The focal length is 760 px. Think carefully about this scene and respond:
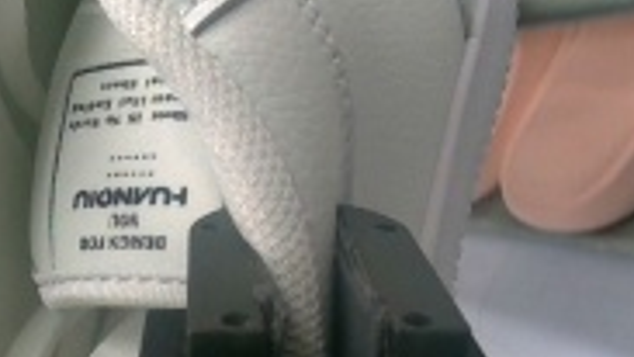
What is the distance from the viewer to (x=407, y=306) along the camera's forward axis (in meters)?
0.080

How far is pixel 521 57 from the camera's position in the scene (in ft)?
1.486

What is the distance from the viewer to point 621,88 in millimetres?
382

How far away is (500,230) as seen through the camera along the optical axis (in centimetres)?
44.0

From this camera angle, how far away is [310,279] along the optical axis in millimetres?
93

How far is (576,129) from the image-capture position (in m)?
0.391

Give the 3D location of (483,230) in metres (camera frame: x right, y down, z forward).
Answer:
(0.094, 0.031, 0.450)

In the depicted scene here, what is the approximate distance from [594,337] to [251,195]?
316 millimetres

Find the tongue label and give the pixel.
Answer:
[122, 181]

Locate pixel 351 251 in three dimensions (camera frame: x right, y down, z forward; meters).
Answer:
(0.004, 0.009, 0.092)

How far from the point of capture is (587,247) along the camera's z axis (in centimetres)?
39.5

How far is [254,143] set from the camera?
0.094 metres
